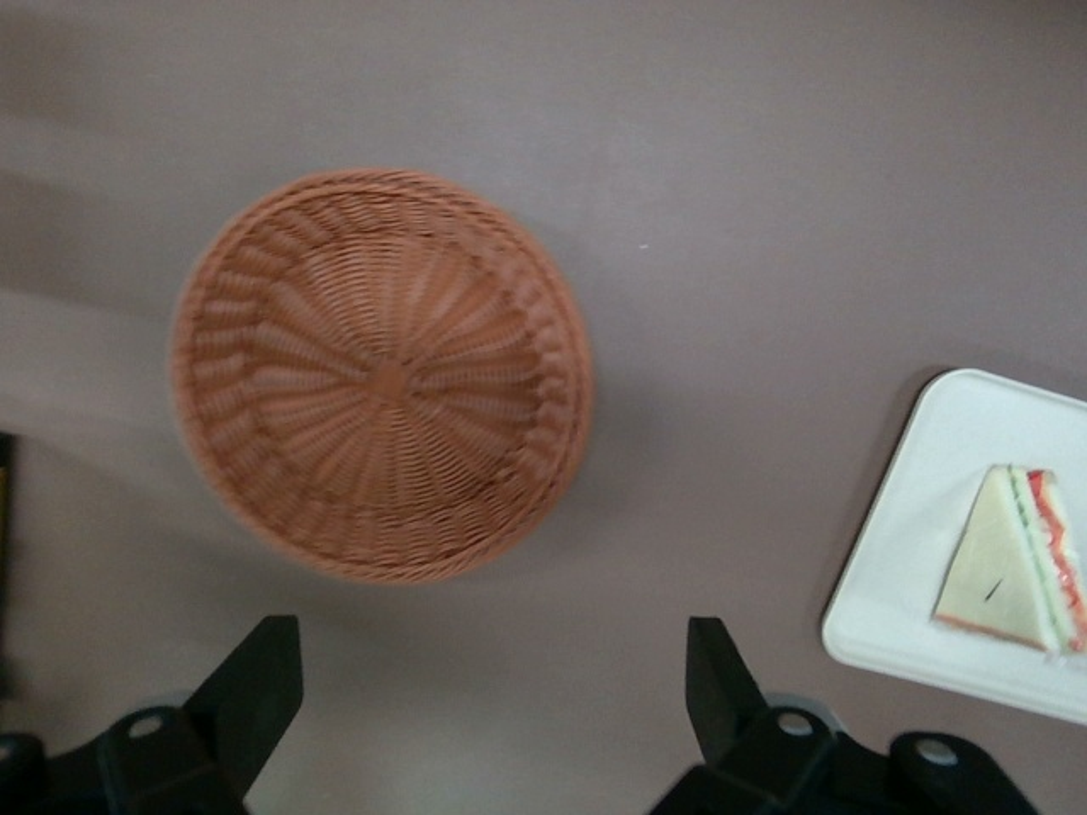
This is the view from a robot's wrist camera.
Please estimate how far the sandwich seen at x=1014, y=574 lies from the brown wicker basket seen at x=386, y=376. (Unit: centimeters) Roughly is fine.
roughly 49 cm
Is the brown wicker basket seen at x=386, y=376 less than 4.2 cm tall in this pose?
no
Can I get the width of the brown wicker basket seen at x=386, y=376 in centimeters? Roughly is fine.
roughly 29 cm
